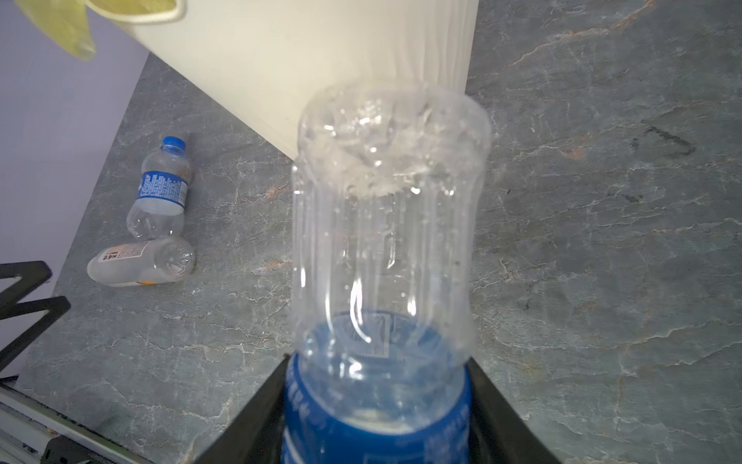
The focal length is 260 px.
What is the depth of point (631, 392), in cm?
21.9
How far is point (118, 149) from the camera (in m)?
0.520
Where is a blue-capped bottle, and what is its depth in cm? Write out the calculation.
Location: (155, 213)
Edge pixels: (152, 238), (170, 136)
Size in the image = √((170 - 152)² + (238 - 136)²) = 104 px
Physical size ≈ 16.0 cm
Distance from the camera = focal length · physical size / size in the image = 260 · 16.0 / 104 = 40.0 cm
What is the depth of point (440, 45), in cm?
16.2
